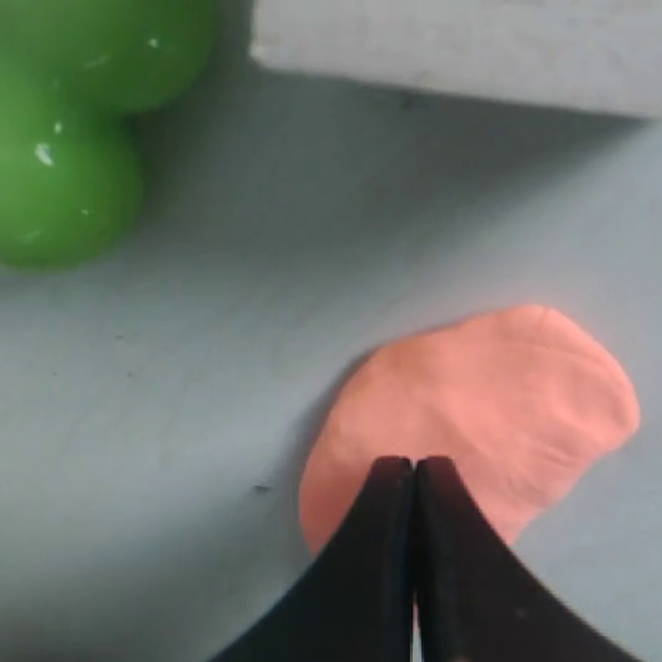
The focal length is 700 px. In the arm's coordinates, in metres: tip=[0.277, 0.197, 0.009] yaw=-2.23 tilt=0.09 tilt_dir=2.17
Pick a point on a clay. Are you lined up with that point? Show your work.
Clay: at (513, 392)
Where the gripper would land: (417, 458)
Error right in the picture: about 0.017 m
Error up in the picture: about 0.016 m
Picture right, in the arm's axes = (cos(yaw), sin(yaw)) = (cos(-2.23), sin(-2.23)) = (-0.612, -0.790)
Picture up, in the arm's axes = (-sin(yaw), cos(yaw)) = (0.790, -0.612)
Move = error right * picture right + error up * picture up = 0.017 * (-0.612, -0.790) + 0.016 * (0.790, -0.612) = (0.002, -0.023) m
Goal = tip + move = (0.277, 0.197) + (0.002, -0.023) = (0.279, 0.174) m
Distance to move = sqrt(0.002^2 + (-0.023)^2) = 0.023 m
Lined up (within 0.02 m)? 0.023 >= 0.02, so no
